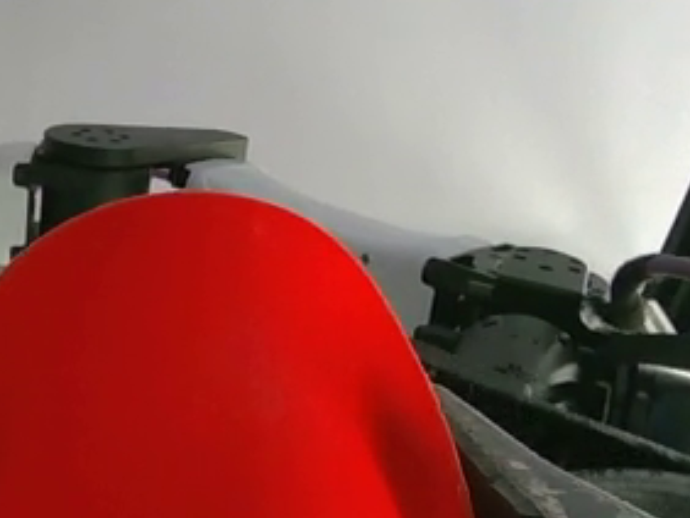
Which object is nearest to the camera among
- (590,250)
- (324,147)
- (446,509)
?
(446,509)

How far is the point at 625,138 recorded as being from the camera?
0.92m

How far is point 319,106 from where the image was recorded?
863 millimetres

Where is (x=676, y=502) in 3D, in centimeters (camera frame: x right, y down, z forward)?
(8.2, 6.1, 25.2)

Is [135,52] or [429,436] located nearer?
[429,436]

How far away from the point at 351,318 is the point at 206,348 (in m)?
0.02

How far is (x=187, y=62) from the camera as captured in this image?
82.3 centimetres

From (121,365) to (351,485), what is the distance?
0.089 ft

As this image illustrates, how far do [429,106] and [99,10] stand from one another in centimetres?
30.4

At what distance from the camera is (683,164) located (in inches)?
37.21

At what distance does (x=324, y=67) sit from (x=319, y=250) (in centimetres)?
74.6

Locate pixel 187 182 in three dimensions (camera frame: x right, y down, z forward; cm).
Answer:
(-9.0, -4.3, 53.2)

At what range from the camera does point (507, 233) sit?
96.6cm

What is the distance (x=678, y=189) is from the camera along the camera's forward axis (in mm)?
961

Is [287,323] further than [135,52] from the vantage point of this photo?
No

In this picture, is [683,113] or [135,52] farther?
[683,113]

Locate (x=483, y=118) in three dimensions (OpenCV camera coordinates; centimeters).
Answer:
(12.1, -12.7, 89.0)

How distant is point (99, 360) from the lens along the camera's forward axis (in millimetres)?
100

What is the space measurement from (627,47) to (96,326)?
0.83 m

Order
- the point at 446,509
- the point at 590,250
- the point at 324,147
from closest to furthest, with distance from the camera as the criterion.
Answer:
the point at 446,509
the point at 324,147
the point at 590,250

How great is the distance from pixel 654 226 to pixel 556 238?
0.309ft

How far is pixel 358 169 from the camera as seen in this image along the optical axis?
2.975 feet

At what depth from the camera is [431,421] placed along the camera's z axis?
107 millimetres
